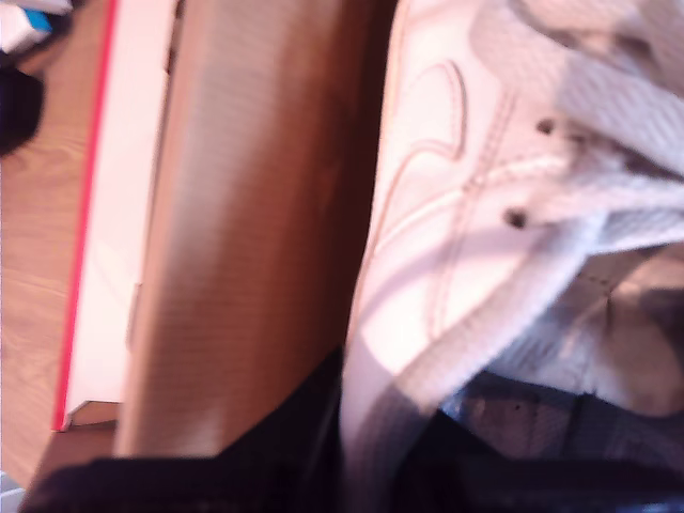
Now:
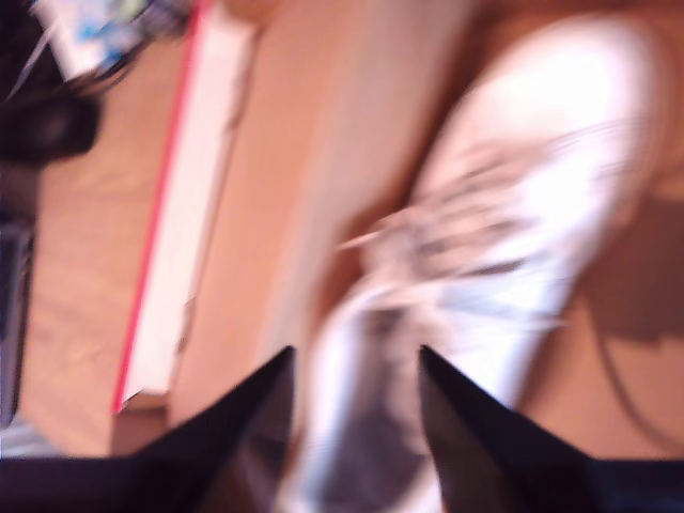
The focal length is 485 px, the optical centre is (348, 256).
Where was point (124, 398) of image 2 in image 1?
[67, 410]
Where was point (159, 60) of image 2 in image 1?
[99, 11]
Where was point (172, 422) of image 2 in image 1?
[127, 439]
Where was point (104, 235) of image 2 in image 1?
[52, 224]
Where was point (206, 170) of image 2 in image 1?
[145, 116]
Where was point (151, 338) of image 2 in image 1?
[95, 334]
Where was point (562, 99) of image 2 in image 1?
out of view
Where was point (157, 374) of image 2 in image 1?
[106, 379]
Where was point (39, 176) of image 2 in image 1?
out of view
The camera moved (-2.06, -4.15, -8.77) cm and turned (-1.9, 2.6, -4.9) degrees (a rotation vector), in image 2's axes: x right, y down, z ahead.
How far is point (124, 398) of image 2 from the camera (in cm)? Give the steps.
In image 1: (67, 410)
Lens distortion: small
Corrected for the turn = (67, 410) rotated by (1.9, -2.6, 4.9) degrees = (28, 371)
Parallax in x = 28 - 124 = -96 px
Pixels from centre = 28 - 348 = -320 px
Depth = (focal length * move right - pixels from centre * move ahead) / parallax = (485 * (-2.06) - (-320) * (-8.77)) / (-96) = (-999.1 - 2806.4) / (-96) = -3805.5 / (-96) = 39.6 cm
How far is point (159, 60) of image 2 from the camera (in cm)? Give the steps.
In image 1: (99, 11)
Lens distortion: small
Corrected for the turn = (99, 11) rotated by (1.9, -2.6, 4.9) degrees = (89, -38)
Parallax in y = -38 - 60 = -98 px
Pixels from centre = -38 - 256 = -294 px
Depth = (focal length * move down - pixels from centre * move ahead) / parallax = (485 * (-4.15) - (-294) * (-8.77)) / (-98) = (-2012.75 - 2578.38) / (-98) = -4591.13 / (-98) = 46.8 cm
